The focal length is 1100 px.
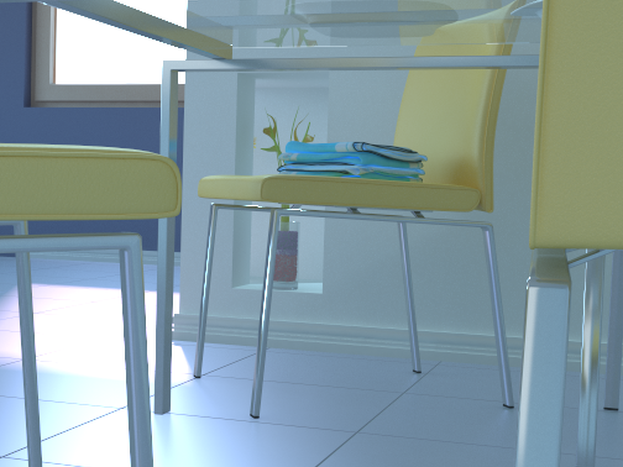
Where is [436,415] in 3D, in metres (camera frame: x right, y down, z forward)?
(0.20, 0.30, 1.79)

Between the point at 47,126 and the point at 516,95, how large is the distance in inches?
127

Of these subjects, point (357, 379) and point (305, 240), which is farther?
point (305, 240)

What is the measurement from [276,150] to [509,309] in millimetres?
641

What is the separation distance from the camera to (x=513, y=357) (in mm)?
2327

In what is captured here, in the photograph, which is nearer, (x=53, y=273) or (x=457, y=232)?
(x=457, y=232)

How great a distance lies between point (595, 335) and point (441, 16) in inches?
18.2

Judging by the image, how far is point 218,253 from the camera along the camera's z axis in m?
2.52

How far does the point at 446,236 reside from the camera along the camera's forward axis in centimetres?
237

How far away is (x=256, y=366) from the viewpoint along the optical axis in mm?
1709

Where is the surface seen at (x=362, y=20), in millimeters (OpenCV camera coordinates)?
(65, -273, 1415)

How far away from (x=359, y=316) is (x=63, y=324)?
0.81m

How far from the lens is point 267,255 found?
1.71 meters

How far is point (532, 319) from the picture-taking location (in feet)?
2.00

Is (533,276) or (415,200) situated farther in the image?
(415,200)

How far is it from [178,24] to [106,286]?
2472 mm

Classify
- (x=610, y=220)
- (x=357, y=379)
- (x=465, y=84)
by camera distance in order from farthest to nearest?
(x=357, y=379) > (x=465, y=84) > (x=610, y=220)

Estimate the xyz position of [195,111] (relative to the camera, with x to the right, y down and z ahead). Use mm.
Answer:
(-267, -281, 2523)

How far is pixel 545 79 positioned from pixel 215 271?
6.39 feet

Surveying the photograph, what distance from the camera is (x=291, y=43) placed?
1656 mm

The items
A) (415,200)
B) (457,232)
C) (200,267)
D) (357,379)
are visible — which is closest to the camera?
(415,200)

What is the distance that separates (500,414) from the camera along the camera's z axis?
1.82m

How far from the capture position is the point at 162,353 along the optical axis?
1.70 meters
